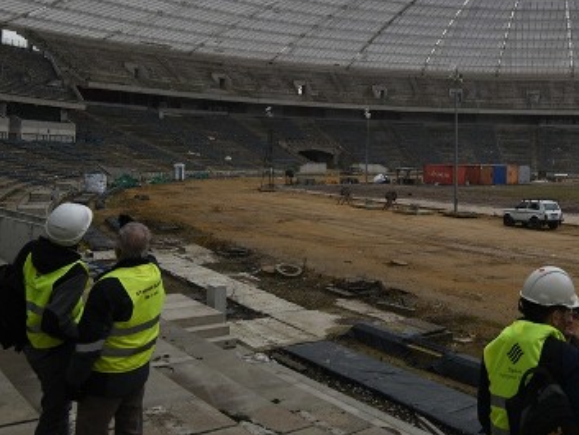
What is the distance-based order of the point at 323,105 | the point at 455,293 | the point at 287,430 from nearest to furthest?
the point at 287,430 < the point at 455,293 < the point at 323,105

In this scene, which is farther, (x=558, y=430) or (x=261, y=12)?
(x=261, y=12)

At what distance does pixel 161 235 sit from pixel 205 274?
7.44 m

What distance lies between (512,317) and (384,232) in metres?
13.5

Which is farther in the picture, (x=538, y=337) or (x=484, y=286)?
(x=484, y=286)

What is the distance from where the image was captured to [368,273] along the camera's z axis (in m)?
17.6

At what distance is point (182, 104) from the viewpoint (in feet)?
253

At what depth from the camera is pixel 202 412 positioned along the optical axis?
688 cm

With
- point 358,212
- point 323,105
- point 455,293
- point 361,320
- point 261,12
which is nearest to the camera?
point 361,320

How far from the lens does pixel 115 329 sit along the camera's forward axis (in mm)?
4415

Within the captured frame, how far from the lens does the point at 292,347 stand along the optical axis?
10863 mm

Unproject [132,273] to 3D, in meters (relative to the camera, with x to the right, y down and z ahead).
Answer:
(-0.90, 0.31, 4.52)

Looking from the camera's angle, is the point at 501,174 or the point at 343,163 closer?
the point at 501,174

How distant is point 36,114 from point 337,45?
97.4 feet

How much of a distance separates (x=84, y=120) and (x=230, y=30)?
50.8 ft

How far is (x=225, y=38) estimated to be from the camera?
71023mm

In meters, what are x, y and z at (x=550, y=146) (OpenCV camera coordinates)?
(28.55, -7.55, 72.50)

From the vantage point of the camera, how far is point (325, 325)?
12.4m

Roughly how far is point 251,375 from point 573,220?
26.3 meters

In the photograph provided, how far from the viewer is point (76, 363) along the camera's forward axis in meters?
4.27

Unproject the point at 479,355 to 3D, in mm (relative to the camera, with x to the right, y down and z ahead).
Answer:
(2889, 2080, 10509)

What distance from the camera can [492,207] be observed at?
123 feet

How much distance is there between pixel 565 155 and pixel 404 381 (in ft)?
222
